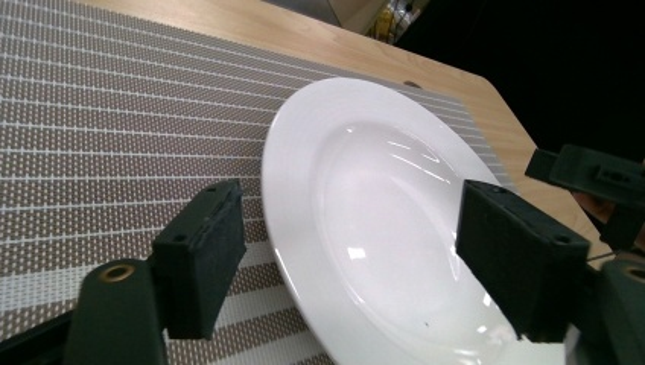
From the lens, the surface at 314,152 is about 0.17 m away.
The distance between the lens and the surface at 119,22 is 0.19 m.
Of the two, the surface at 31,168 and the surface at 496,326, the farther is the surface at 496,326.
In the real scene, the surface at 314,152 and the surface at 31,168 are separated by 0.12 m, point to point.
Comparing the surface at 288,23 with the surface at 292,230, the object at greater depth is the surface at 288,23.
